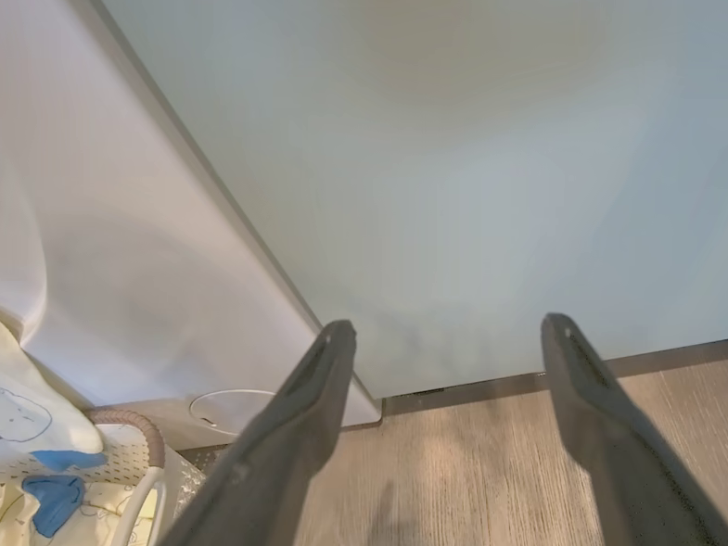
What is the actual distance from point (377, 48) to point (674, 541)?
0.630 feet

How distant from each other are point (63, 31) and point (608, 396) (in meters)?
0.233

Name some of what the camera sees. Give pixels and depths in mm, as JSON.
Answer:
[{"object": "white washing machine", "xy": [89, 219], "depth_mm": 271}, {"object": "pale green cabinet door", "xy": [553, 126], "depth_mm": 210}]

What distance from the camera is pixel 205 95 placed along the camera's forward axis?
211mm

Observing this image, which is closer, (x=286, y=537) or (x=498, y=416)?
(x=286, y=537)

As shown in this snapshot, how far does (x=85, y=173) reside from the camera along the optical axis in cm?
24.7

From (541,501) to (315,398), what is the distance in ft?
1.339

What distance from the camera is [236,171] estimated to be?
9.44 inches

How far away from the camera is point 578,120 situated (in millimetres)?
207

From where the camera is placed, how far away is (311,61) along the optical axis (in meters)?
0.196

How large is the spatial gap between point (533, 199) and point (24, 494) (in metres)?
0.597

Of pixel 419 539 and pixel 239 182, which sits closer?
pixel 239 182

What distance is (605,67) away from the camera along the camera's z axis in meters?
0.186

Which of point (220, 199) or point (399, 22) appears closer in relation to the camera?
point (399, 22)

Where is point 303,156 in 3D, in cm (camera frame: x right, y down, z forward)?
(-2.9, -5.7, 23.2)

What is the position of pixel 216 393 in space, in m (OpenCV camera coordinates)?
(-0.127, 0.106, 0.423)

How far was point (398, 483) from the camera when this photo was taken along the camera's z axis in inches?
17.83

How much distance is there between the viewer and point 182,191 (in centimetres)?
25.3
